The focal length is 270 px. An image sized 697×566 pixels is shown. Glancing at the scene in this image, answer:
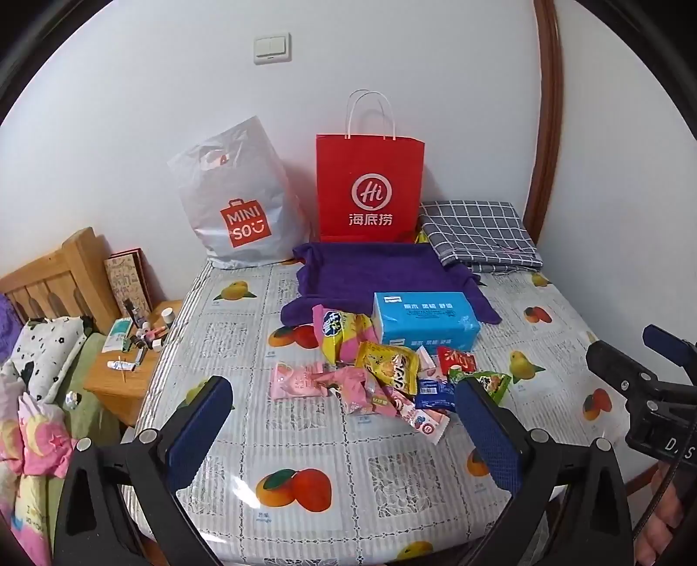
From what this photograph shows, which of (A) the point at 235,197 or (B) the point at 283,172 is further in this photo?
(B) the point at 283,172

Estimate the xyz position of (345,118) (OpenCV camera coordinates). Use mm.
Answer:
(5, -440, 532)

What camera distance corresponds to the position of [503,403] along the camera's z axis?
312 mm

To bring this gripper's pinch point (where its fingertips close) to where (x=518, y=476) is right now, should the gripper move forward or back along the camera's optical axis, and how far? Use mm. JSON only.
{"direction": "back", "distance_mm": 78}

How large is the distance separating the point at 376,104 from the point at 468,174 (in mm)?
325

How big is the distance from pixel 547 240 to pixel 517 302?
403 mm

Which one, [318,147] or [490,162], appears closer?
[318,147]

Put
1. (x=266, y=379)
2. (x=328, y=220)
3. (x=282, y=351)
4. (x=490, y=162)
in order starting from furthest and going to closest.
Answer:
(x=490, y=162) → (x=328, y=220) → (x=282, y=351) → (x=266, y=379)

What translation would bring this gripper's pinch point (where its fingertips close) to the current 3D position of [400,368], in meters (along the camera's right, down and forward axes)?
(0.068, 0.045, 0.179)

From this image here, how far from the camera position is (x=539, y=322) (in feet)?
1.455

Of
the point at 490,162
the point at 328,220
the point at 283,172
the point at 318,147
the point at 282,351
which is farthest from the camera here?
the point at 490,162

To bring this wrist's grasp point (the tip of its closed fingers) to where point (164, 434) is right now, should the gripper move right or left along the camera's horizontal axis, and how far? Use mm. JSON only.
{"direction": "left", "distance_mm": 56}

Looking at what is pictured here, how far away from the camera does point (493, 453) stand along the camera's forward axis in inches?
2.72

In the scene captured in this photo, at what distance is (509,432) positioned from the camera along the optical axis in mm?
65

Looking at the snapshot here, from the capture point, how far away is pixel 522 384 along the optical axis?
0.335 metres

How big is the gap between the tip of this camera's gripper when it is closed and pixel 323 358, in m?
0.265

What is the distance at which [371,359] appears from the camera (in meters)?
0.315

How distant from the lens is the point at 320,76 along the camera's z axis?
457mm

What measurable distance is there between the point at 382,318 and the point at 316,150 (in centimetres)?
34.8

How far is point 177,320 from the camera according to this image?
44.4 cm

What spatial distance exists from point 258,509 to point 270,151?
1.849 ft

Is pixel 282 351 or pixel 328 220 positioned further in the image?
pixel 328 220

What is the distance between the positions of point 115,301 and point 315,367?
31.99 inches

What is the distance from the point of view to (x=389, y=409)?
0.295m

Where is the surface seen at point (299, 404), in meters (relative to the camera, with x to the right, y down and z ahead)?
(-0.058, 0.133, 0.326)

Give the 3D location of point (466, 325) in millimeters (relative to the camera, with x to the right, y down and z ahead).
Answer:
(180, 35, 364)

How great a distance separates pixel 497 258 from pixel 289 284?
0.477 metres
